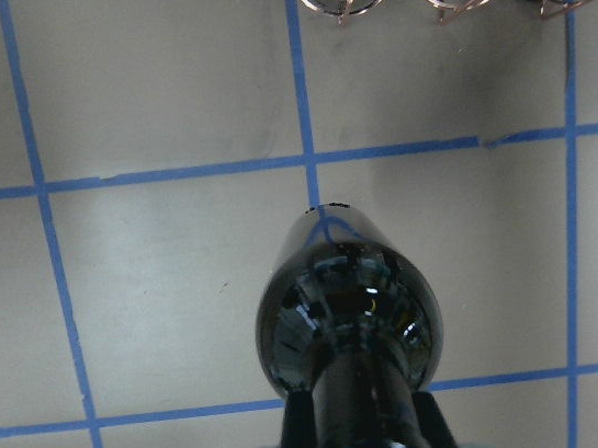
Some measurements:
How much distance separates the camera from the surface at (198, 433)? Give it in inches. 20.3 in, roughly.
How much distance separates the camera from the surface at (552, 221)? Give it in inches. 18.3 in, roughly.
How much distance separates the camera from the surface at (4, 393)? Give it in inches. 20.2 in, roughly.
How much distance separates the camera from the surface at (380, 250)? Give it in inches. 7.6 in, roughly.
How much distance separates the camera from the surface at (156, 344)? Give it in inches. 19.6 in, roughly.
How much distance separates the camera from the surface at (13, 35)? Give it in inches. 17.6 in, roughly.
